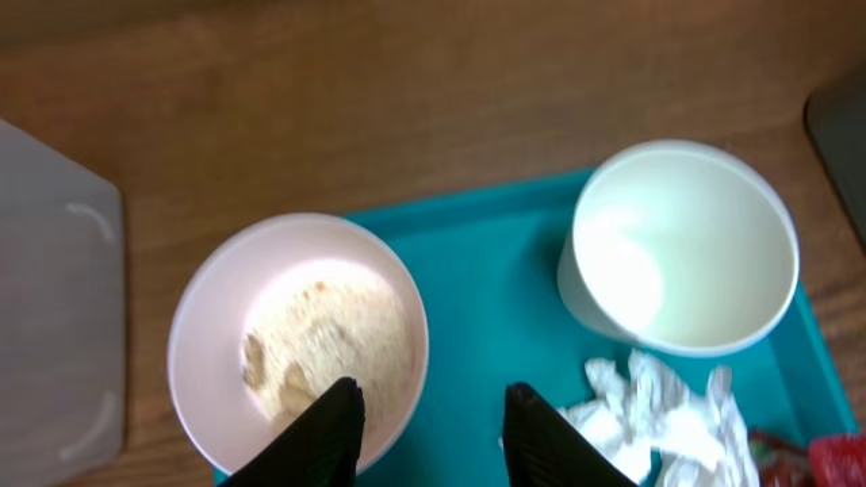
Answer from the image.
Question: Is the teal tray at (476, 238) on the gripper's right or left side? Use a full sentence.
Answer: To bring the tool in line with the teal tray at (476, 238), nudge it right.

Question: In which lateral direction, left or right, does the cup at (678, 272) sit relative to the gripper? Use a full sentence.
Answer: Relative to the gripper, the cup at (678, 272) is on the right.

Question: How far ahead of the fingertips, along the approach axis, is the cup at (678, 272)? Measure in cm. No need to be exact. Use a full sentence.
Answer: Along the gripper's pointing direction, the cup at (678, 272) lies ahead of the fingertips by 11 cm.

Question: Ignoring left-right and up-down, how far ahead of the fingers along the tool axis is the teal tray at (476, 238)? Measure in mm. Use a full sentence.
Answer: Along the gripper's pointing direction, the teal tray at (476, 238) lies ahead of the fingertips by 154 mm.

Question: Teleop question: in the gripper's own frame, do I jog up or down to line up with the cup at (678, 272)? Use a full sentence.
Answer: For pointing at the cup at (678, 272), the required vertical shift in the gripper's frame is down.

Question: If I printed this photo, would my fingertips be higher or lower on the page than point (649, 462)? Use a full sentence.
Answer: The fingertips are higher in the photo.

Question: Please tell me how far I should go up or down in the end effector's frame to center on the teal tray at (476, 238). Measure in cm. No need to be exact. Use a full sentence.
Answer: The up/down offset of the teal tray at (476, 238) from the tool axis, in gripper coordinates, is 3 cm down.

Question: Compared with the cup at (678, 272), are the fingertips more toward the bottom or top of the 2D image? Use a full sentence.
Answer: The fingertips are nearer the bottom of the 2D image than the cup at (678, 272).

